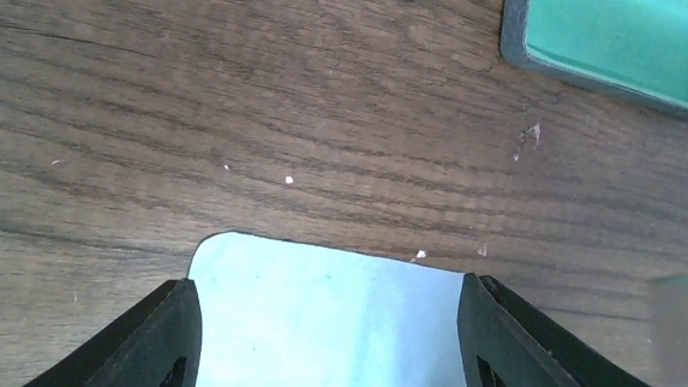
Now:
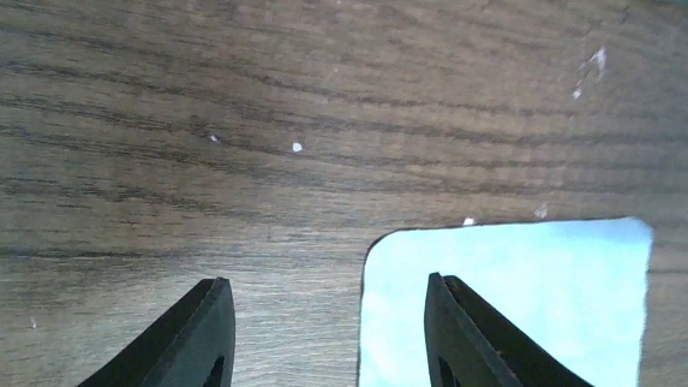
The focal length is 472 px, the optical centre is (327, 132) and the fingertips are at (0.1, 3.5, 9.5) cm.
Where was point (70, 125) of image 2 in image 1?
[122, 147]
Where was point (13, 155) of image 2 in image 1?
[79, 166]
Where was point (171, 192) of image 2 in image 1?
[189, 206]
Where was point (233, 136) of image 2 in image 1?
[241, 167]
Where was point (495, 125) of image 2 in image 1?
[447, 177]
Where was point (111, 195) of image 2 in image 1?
[145, 203]
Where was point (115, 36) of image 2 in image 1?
[163, 85]
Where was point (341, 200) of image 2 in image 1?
[320, 225]
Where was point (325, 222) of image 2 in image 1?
[306, 242]
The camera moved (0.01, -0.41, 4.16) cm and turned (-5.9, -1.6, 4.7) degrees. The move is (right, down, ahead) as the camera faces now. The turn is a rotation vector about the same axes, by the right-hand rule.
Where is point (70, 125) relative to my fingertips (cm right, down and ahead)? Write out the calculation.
In image 1: (122, 147)
Lens distortion: small
Without the rotation = (122, 147) rotated by (5.9, 1.6, -4.7) degrees = (137, 115)
Disparity in x = 137 − 70 = 67 px
Pixels from centre = 137 − 327 = -190 px
Depth = (focal length × move right − pixels from centre × move ahead) / disparity = (472 × 0.01 − (-190) × 4.16) / 67 = (4.72 − (-790.4)) / 67 = 795.12 / 67 = 11.9 cm
Right of the camera = (x − centre x) × depth / focal length = (70 − 327) × 11.9 / 472 = -6.5 cm
Down from the camera = (y − centre y) × depth / focal length = (125 − 132) × 11.9 / 472 = -0.2 cm
From the fingertips = (right, down, depth) − fingertips = (-6.5, -0.2, 11.9) − (0.1, 3.5, 9.5) = (-6.6, -3.7, 2.4) cm
Would the fingertips close on that exact spot? no
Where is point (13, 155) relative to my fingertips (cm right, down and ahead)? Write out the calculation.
In image 1: (79, 166)
Lens distortion: small
Without the rotation = (79, 166) rotated by (5.9, 1.6, -4.7) degrees = (98, 137)
Disparity in x = 98 − 13 = 85 px
Pixels from centre = 98 − 327 = -229 px
Depth = (focal length × move right − pixels from centre × move ahead) / disparity = (472 × 0.01 − (-229) × 4.16) / 85 = (4.72 − (-952.64)) / 85 = 957.36 / 85 = 11.3 cm
Right of the camera = (x − centre x) × depth / focal length = (13 − 327) × 11.3 / 472 = -7.5 cm
Down from the camera = (y − centre y) × depth / focal length = (155 − 132) × 11.3 / 472 = 0.6 cm
From the fingertips = (right, down, depth) − fingertips = (-7.5, 0.6, 11.3) − (0.1, 3.5, 9.5) = (-7.6, -2.9, 1.8) cm
Would the fingertips close on that exact spot? no
